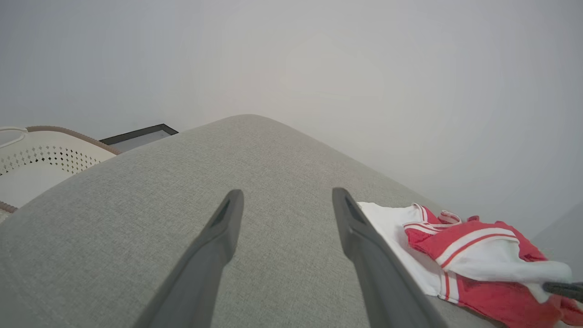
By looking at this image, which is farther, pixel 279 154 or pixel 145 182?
pixel 279 154

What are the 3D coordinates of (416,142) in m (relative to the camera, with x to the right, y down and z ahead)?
(0.328, -0.038, 0.574)

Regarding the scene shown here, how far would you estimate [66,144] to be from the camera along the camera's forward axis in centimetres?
56.1

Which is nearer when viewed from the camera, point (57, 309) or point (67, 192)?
point (57, 309)

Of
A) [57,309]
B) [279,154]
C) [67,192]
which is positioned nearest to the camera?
[57,309]

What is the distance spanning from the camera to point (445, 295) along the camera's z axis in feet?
0.754

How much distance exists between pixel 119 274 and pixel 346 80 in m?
0.612

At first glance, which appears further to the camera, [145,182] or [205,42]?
[205,42]

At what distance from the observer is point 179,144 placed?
1.005 ft

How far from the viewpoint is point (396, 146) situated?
60.7 cm

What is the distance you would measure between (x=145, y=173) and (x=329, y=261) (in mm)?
221

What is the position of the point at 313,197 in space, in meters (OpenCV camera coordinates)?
(0.030, 0.053, 0.291)

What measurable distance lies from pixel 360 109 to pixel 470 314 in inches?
19.76

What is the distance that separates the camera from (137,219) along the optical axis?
7.93 inches

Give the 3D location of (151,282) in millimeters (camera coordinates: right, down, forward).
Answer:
(-107, 97, 166)

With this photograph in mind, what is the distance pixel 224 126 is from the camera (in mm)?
381

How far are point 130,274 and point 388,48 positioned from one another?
2.075ft

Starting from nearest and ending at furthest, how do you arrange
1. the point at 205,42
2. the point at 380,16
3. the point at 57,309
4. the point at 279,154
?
the point at 57,309, the point at 279,154, the point at 380,16, the point at 205,42

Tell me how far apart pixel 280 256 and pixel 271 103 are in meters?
0.574

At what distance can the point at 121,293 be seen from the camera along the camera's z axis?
156mm

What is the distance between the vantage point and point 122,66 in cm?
74.0

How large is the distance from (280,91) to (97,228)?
0.592 meters

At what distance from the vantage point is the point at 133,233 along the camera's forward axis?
0.191 meters
